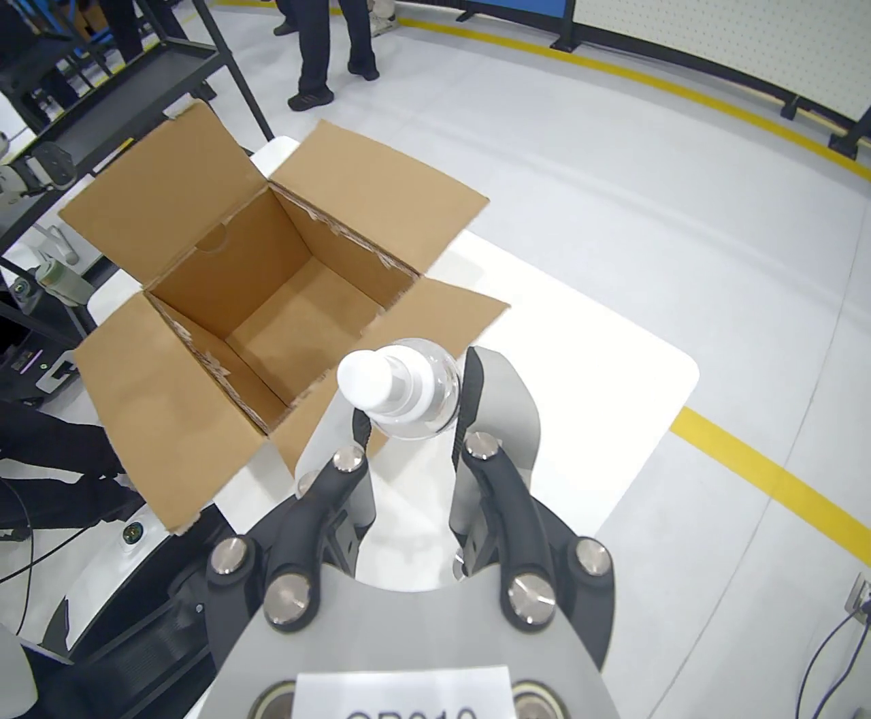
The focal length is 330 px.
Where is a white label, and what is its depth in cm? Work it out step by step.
Position in the image: (403, 695)
Opposite edges: (294, 692), (512, 692)
Span in pixels = 512 - 294 = 218 px
Actual span ~ 3.3 cm
Distance = focal length * actual span / span in pixels = 330 * 3.3 / 218 = 5.0 cm
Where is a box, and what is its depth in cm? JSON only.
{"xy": [171, 408], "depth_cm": 33.6}
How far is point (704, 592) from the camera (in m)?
0.787
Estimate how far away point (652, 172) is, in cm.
135.9
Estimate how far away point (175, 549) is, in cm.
71.4
